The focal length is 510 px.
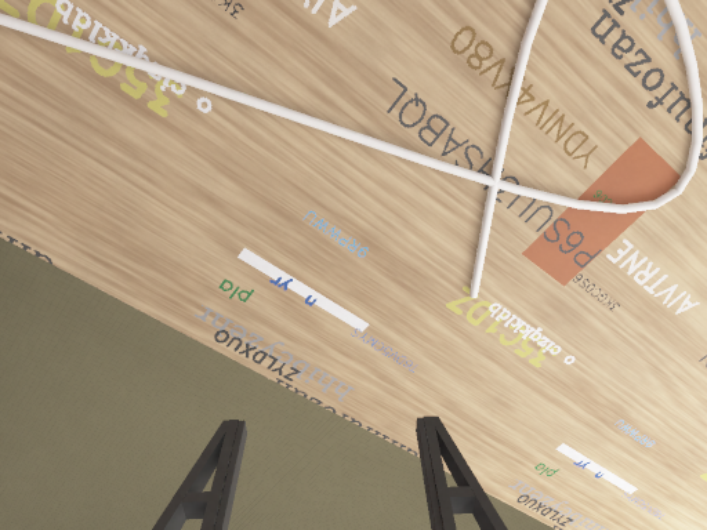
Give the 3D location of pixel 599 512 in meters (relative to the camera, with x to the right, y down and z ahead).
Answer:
(0.262, 0.264, 0.545)

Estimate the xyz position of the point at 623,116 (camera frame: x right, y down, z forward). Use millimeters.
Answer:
(180, -99, 342)

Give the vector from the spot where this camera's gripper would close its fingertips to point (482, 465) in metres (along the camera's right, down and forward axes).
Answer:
(0.132, 0.151, 0.354)

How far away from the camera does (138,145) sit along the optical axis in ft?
1.10

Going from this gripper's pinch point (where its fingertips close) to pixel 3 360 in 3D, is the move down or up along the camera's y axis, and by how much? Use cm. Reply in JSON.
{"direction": "down", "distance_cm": 23.6}

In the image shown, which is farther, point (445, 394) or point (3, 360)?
point (3, 360)

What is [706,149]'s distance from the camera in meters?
0.36

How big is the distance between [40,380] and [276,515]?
3.105ft

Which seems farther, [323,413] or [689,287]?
[323,413]

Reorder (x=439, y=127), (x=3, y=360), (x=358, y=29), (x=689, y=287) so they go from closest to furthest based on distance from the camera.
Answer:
(x=358, y=29), (x=439, y=127), (x=689, y=287), (x=3, y=360)

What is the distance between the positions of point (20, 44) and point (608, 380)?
507mm

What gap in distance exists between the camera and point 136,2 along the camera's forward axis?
0.30 meters

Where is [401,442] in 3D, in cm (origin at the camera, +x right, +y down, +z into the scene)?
(4.5, 16.6, 48.0)

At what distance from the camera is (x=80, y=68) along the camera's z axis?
1.023 feet

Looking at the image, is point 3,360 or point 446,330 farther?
point 3,360

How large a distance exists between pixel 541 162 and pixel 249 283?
0.752ft

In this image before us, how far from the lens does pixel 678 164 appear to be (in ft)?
1.18

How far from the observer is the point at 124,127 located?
1.082 ft

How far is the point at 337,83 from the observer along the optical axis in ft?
1.06

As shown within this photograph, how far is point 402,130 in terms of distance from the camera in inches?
13.35

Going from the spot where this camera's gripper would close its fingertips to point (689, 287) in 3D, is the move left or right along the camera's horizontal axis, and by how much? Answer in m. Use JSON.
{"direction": "right", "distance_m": 0.276}

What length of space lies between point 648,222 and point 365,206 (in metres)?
0.21

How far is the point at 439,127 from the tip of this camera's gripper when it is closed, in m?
0.24

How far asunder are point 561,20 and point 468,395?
303 mm

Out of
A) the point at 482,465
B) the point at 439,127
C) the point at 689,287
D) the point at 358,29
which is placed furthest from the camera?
the point at 482,465

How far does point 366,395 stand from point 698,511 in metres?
0.40

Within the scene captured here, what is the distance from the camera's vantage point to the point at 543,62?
1.059 ft
